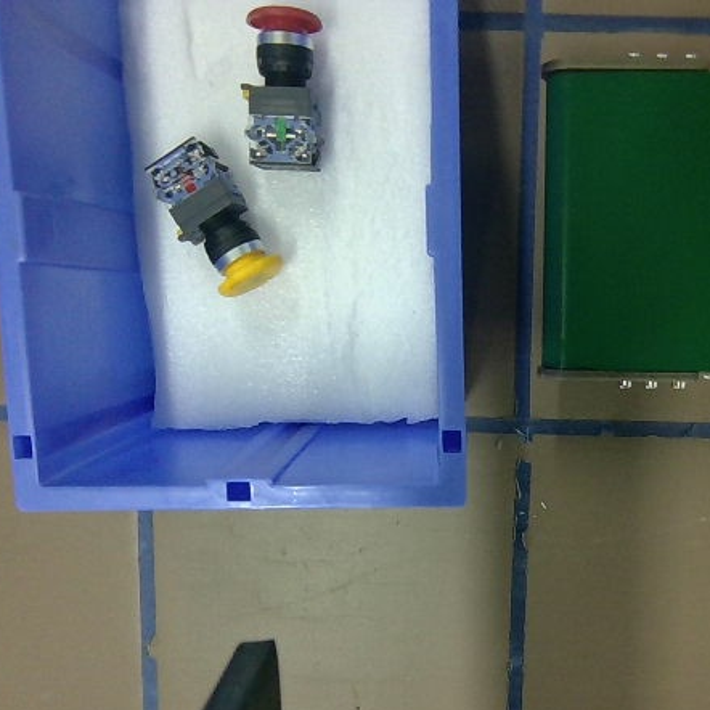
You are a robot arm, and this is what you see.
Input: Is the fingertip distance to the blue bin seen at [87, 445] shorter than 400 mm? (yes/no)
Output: Yes.
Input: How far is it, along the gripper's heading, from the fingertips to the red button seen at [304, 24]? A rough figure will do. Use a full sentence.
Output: Along the gripper's pointing direction, the red button seen at [304, 24] lies ahead of the fingertips by 25 cm.
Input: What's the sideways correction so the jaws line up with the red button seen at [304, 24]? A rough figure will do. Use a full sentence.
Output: For the fingers to line up with the red button seen at [304, 24], the hand should shift 9 cm left.
